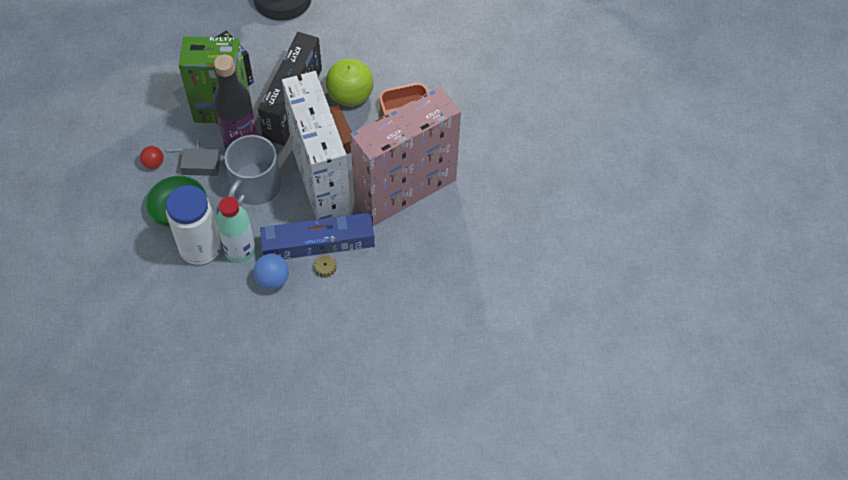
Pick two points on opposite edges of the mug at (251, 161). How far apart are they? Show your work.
Real size ≈ 11.4 cm
Edge pixels: (249, 135), (256, 204)
Apparent size = √((256 − 249)² + (204 − 135)²) = 69 px
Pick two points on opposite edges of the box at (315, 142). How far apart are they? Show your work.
Real size ≈ 23.6 cm
Edge pixels: (293, 77), (340, 215)
Apparent size = √((340 − 293)² + (215 − 77)²) = 146 px
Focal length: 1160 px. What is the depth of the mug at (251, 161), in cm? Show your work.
Depth = focal length × real size / apparent size = 1160 × 11.4 / 69 = 191.7 cm
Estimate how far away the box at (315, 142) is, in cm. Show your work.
Depth = focal length × real size / apparent size = 1160 × 23.6 / 146 = 187.5 cm
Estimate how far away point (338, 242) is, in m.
1.873
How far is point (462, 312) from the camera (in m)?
1.850
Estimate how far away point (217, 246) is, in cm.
187.3
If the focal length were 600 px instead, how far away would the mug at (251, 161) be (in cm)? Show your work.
Depth = focal length × real size / apparent size = 600 × 11.4 / 69 = 99.1 cm
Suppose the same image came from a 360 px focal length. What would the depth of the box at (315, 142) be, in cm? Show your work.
Depth = focal length × real size / apparent size = 360 × 23.6 / 146 = 58.2 cm
